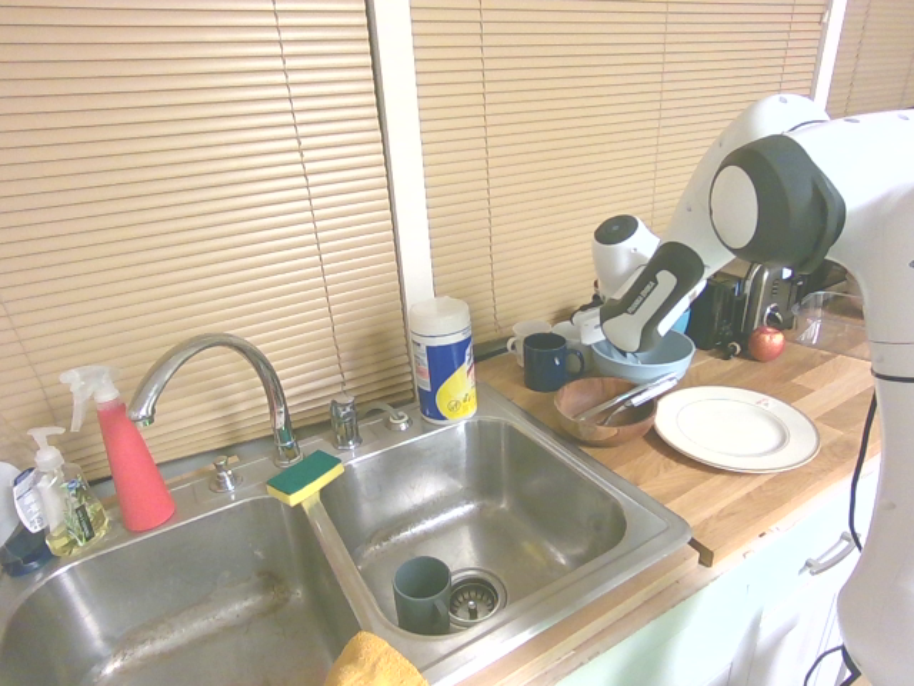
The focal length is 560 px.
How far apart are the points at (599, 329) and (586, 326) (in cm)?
3.0
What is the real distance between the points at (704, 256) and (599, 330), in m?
0.386
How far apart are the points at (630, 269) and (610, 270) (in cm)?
3.0
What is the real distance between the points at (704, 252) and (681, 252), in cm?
2.4
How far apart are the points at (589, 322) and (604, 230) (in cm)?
19.2
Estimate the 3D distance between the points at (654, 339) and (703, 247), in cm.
19.0
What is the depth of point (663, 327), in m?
0.806
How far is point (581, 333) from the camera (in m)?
1.022
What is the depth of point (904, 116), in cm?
43.2
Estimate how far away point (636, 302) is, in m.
0.753
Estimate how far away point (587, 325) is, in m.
1.004
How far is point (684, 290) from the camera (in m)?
0.683
